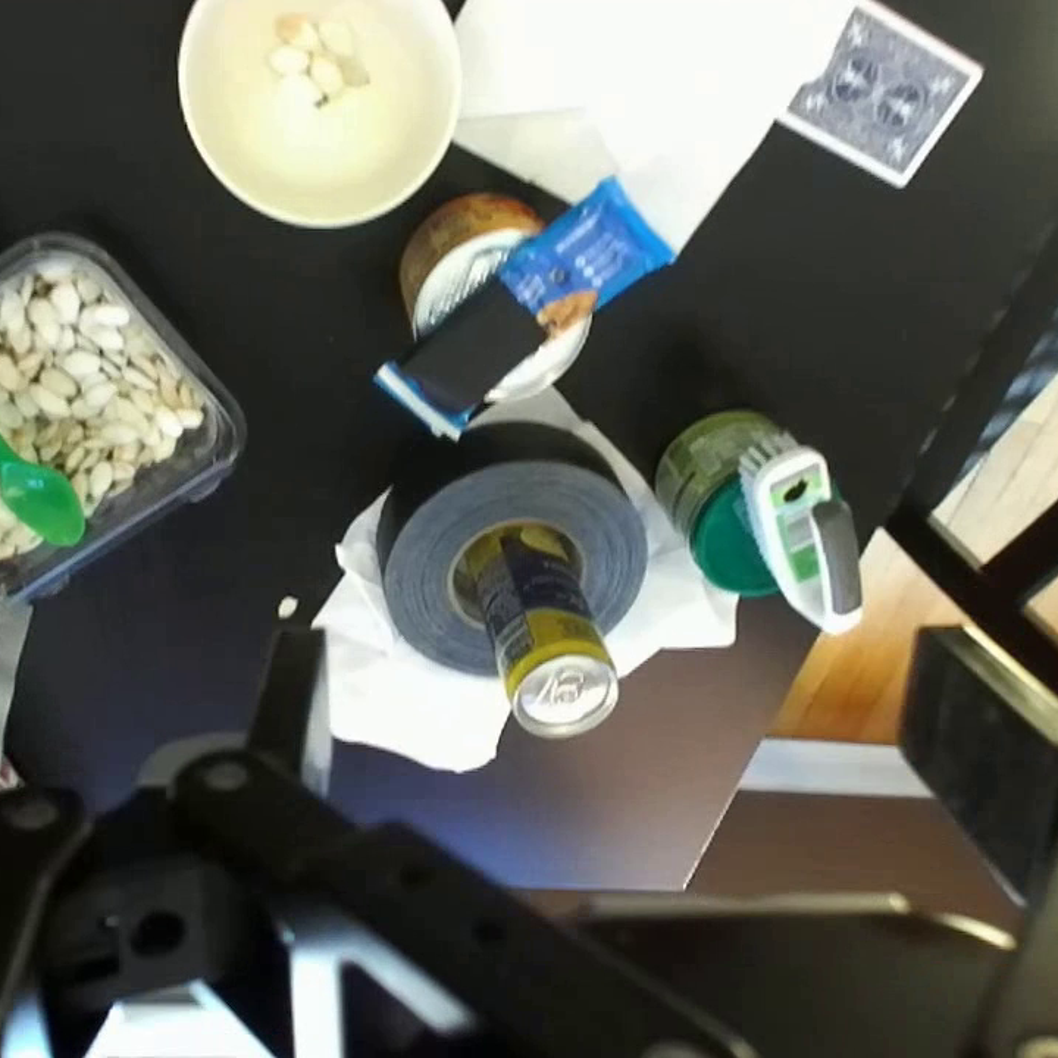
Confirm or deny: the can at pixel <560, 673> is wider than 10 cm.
no
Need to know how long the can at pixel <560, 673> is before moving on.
12 cm
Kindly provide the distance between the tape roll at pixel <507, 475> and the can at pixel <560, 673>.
11 cm
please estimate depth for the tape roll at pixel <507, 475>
57 cm
